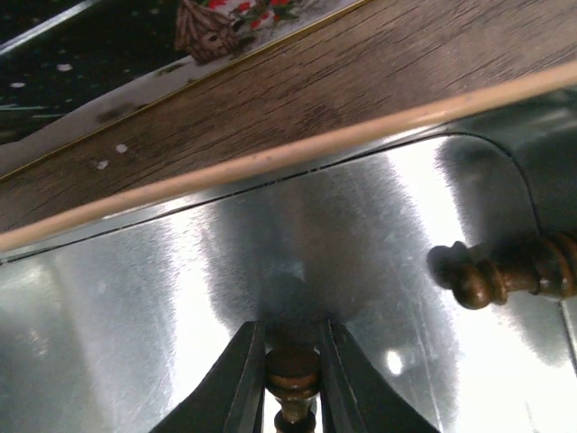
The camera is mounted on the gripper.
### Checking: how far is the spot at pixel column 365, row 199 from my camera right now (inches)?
3.8 in.

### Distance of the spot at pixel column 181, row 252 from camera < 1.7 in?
No.

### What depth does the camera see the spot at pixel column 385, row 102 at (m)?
0.098 m.

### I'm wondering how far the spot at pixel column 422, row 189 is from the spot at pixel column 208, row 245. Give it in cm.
6.1 cm.

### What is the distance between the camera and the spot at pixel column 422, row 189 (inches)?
3.7 in.

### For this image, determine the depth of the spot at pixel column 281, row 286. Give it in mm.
100 mm.

